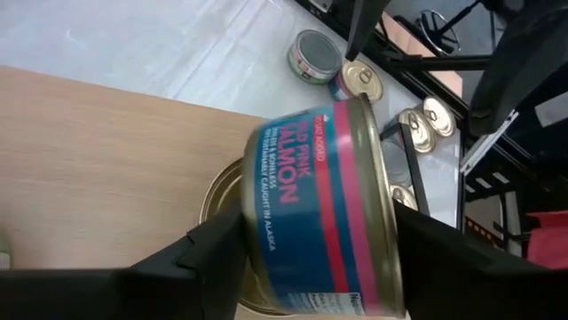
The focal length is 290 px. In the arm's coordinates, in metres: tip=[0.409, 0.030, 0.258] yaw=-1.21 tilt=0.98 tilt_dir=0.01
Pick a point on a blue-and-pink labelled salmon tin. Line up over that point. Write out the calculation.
Blue-and-pink labelled salmon tin: pixel (319, 179)
Where the gripper would land: (313, 213)
Gap right in the image ~ -0.013 m (measured parallel to the ground, though from here the point appears right of the landing spot)
Gap up in the image ~ -0.001 m
Image right, in the arm's axes = (cos(yaw), sin(yaw)) = (cos(-1.21), sin(-1.21)) = (0.353, -0.936)
Image up, in the arm's axes = (-sin(yaw), cos(yaw)) = (0.936, 0.353)
Move = gap right * image right + gap up * image up = -0.013 * (0.353, -0.936) + (-0.001) * (0.936, 0.353) = (-0.006, 0.012) m
Goal = tip + move = (0.409, 0.030) + (-0.006, 0.012) = (0.403, 0.042) m
Distance to move = sqrt((-0.006)**2 + 0.012**2) = 0.013 m
Lined up before moving (within 0.02 m)? 0.013 < 0.02, so yes
